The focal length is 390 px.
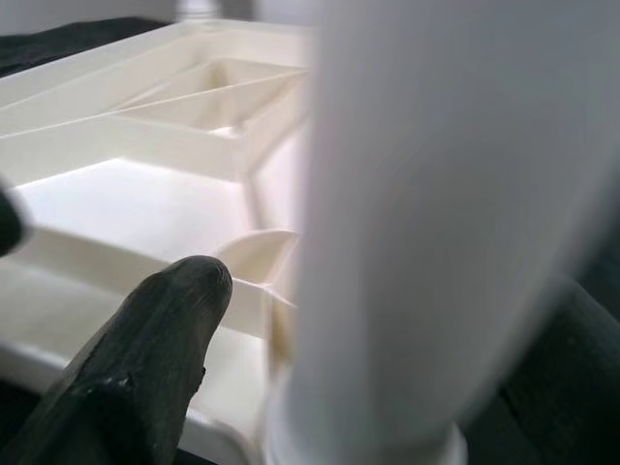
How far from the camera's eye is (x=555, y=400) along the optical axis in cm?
6.6

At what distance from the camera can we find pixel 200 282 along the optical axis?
0.081m

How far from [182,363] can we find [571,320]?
0.217 ft

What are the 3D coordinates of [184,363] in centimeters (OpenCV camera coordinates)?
(-2.2, 2.4, 6.8)

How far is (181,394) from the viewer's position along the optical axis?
6.7 cm

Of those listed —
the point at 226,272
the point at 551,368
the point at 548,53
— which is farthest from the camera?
the point at 226,272

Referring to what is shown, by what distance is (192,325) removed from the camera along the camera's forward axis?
7.3 cm

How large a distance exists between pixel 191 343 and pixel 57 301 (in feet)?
0.360

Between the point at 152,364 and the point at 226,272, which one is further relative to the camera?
the point at 226,272

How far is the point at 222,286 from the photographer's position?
92 mm

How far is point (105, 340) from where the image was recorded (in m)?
0.062

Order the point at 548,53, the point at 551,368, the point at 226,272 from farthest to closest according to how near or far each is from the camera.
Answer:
the point at 226,272
the point at 551,368
the point at 548,53

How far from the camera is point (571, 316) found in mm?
66

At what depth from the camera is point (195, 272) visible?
8.3 centimetres

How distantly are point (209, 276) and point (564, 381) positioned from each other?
6.9 centimetres

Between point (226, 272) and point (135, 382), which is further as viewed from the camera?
point (226, 272)

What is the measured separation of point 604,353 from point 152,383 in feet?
0.229

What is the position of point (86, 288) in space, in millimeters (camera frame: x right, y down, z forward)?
(-89, 24, 155)

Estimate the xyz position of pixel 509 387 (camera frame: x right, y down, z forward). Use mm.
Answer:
(36, 29, 72)

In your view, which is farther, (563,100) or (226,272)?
(226,272)

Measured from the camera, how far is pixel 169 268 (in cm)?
8.7
